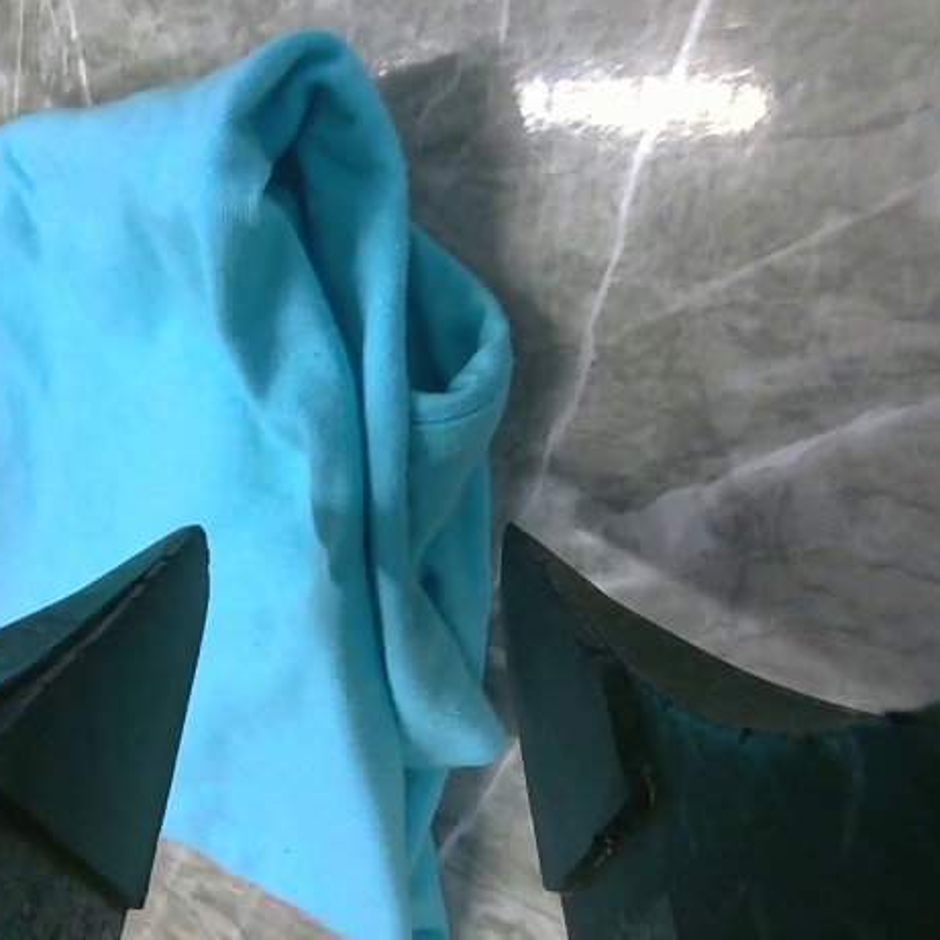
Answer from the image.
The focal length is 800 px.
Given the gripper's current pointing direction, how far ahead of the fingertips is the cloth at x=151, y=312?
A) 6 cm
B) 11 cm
A) 6 cm
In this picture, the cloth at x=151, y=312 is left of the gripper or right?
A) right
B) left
B) left
